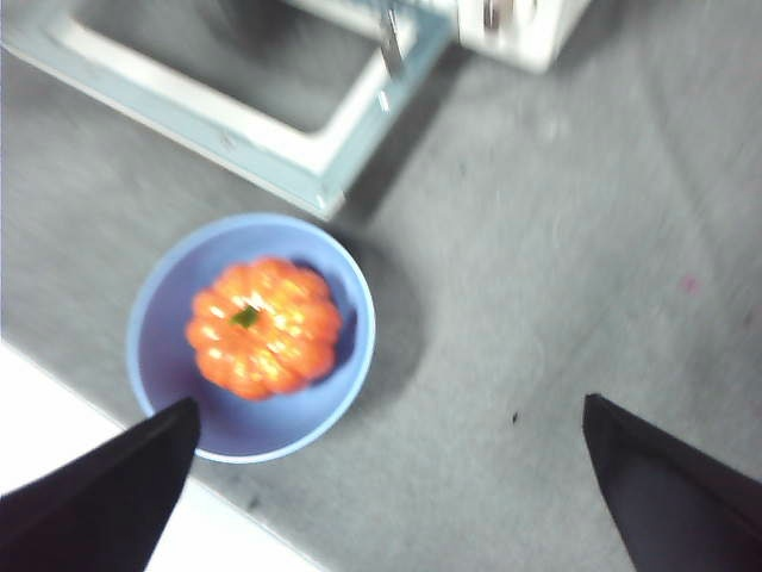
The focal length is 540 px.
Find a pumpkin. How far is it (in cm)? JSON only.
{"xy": [263, 328], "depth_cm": 28.8}
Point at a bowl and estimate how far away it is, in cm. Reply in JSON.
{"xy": [242, 431], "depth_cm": 29.6}
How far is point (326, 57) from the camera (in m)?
0.400
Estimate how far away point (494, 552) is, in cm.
29.7
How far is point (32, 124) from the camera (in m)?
0.413
